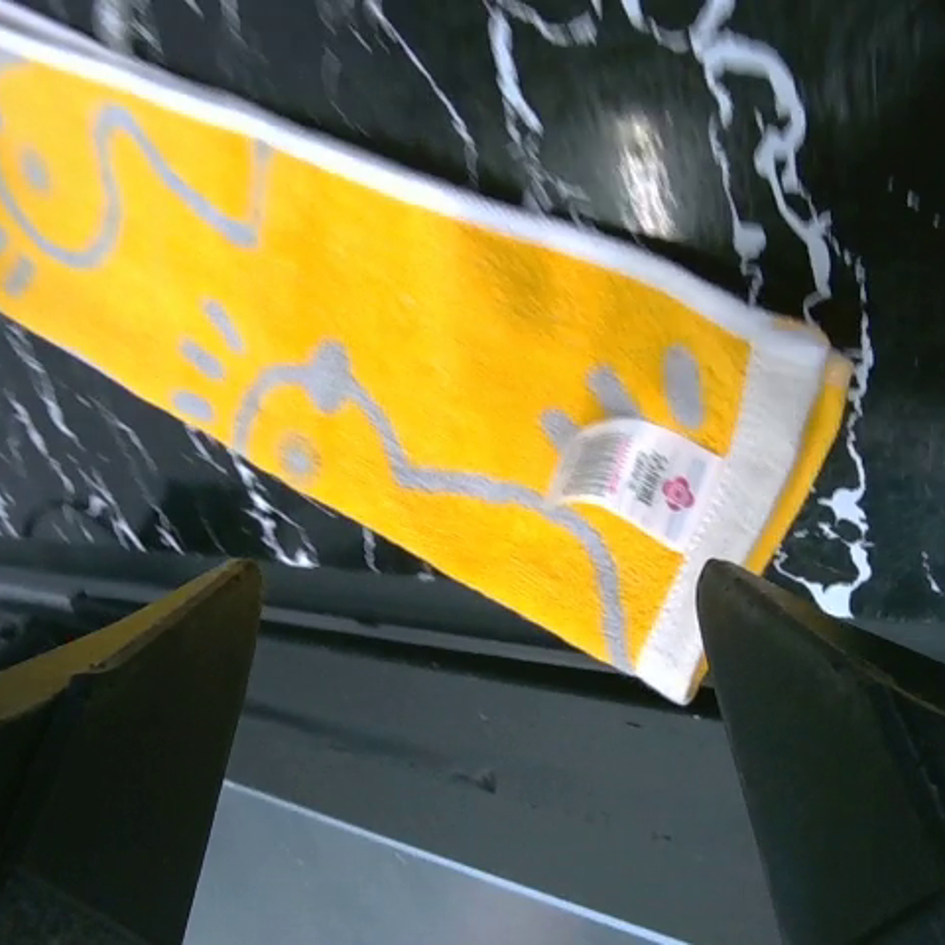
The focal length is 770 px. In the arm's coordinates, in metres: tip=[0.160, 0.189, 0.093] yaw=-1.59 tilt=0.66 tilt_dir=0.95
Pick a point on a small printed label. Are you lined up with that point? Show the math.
Small printed label: pixel (629, 467)
Where the gripper would land if it went straight down: (630, 435)
Gap right in the picture ≈ 0.001 m
Gap up in the picture ≈ -0.009 m
Picture right, in the arm's axes = (cos(yaw), sin(yaw)) = (cos(-1.59), sin(-1.59)) = (-0.019, -1.000)
Picture up, in the arm's axes = (-sin(yaw), cos(yaw)) = (1.000, -0.019)
Move = gap right · picture right + gap up · picture up = 0.001 · (-0.019, -1.000) + (-0.009) · (1.000, -0.019) = (-0.009, -0.001) m
Target = tip + move = (0.160, 0.189) + (-0.009, -0.001) = (0.151, 0.188) m
Length of the move = √((-0.009)² + (-0.001)²) = 0.009 m
Lined up (within 0.02 m)? 0.009 < 0.02, so yes
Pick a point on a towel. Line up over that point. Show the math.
Towel: pixel (396, 339)
Where the gripper would land if it went straight down: (630, 435)
Gap right in the picture ≈ -0.074 m
Gap up in the picture ≈ 0.015 m
Picture right, in the arm's axes = (cos(yaw), sin(yaw)) = (cos(-1.59), sin(-1.59)) = (-0.019, -1.000)
Picture up, in the arm's axes = (-sin(yaw), cos(yaw)) = (1.000, -0.019)
Move = gap right · picture right + gap up · picture up = -0.074 · (-0.019, -1.000) + 0.015 · (1.000, -0.019) = (0.016, 0.074) m
Target = tip + move = (0.160, 0.189) + (0.016, 0.074) = (0.176, 0.263) m
Length of the move = √(0.016² + 0.074²) = 0.076 m
Lined up before moving (within 0.02 m)? 0.076 ≥ 0.02, so no
